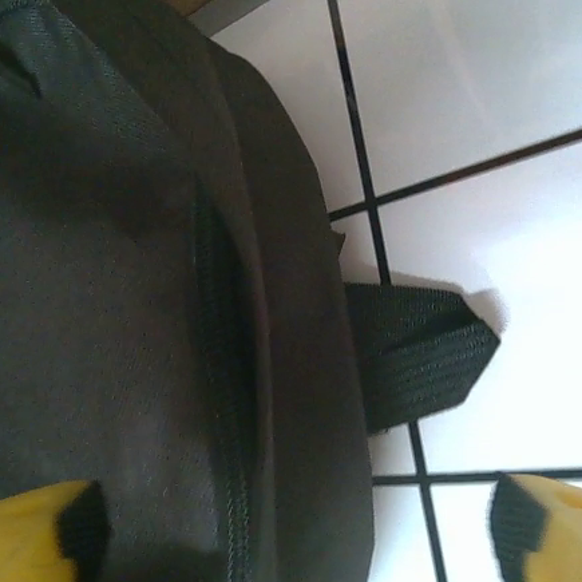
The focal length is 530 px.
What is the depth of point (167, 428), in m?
0.11
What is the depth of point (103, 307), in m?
0.12
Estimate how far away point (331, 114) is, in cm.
20.5
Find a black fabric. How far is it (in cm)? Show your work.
Location: (424, 348)
Endpoints: (417, 288), (437, 411)
Apparent span = √((437 - 417)² + (411 - 288)²) = 125 px
Physical span ≈ 4.3 cm
Distance from the camera = focal length · physical span / apparent span = 530 · 4.3 / 125 = 18.2 cm
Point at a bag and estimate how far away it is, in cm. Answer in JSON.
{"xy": [103, 295], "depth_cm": 12.4}
